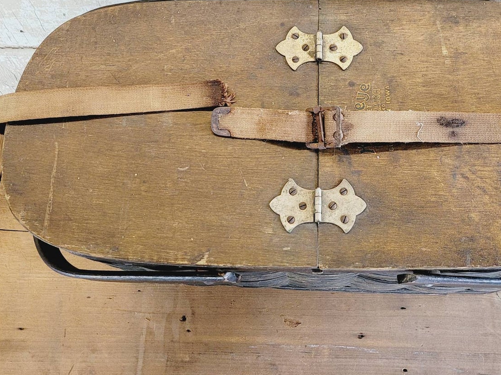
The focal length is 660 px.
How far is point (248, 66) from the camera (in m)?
0.614
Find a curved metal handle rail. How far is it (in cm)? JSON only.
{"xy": [227, 276], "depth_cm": 60.1}
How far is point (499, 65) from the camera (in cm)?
60.7
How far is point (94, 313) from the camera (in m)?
0.782
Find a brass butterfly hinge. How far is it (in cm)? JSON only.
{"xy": [318, 205], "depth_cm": 56.3}
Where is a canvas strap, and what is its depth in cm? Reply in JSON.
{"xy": [106, 101], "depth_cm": 59.4}
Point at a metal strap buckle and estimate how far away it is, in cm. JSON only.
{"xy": [326, 127], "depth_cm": 57.5}
